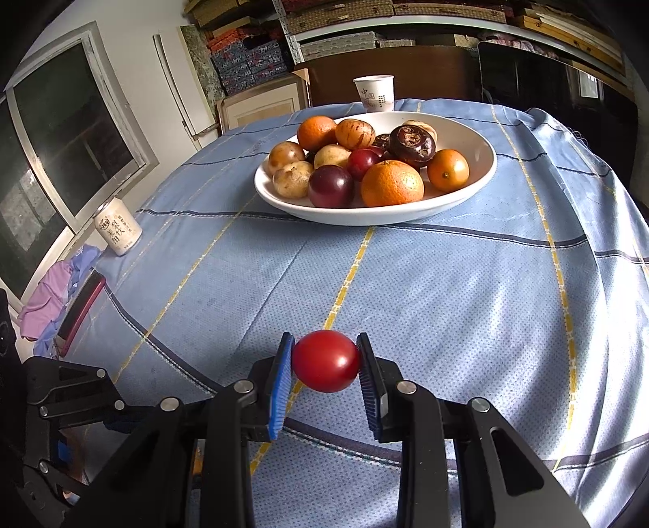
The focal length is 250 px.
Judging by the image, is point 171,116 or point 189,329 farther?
point 171,116

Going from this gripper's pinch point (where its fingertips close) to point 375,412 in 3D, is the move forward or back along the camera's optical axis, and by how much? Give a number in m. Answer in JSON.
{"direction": "back", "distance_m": 0.055}

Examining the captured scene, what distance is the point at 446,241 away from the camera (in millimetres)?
174

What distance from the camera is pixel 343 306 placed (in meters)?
0.162

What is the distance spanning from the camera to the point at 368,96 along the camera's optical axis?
13.80 inches

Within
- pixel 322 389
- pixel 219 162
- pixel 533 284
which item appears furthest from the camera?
pixel 219 162

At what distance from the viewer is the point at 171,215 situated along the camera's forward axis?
0.341m

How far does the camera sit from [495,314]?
0.128 metres

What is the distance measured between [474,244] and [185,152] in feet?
5.304

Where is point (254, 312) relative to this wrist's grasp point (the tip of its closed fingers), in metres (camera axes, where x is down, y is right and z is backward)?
(-0.011, -0.053, -0.045)

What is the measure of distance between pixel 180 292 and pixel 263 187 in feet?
0.429

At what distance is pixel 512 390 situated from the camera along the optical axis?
3.79 inches

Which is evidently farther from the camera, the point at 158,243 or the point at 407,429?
the point at 158,243

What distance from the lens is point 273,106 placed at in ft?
3.740

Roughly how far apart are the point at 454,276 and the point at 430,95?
3.917 feet

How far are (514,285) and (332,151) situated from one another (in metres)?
0.187

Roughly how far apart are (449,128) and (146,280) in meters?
0.420

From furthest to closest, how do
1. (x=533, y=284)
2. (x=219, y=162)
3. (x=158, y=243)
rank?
1. (x=219, y=162)
2. (x=158, y=243)
3. (x=533, y=284)

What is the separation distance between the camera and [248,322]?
0.558ft

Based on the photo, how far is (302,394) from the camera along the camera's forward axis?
0.428ft

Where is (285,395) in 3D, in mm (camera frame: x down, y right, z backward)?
(47, -16, -91)

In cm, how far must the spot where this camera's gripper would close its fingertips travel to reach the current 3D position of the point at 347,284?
5.4

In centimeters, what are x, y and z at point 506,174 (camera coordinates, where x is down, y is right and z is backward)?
(-11.6, 20.3, -21.0)

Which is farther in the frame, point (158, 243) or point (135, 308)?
point (158, 243)

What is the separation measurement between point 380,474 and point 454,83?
4.338 ft

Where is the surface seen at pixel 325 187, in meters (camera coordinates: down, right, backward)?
(-0.070, -0.001, -0.186)

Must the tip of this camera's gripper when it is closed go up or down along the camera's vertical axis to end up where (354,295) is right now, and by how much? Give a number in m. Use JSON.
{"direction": "up", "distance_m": 0.024}
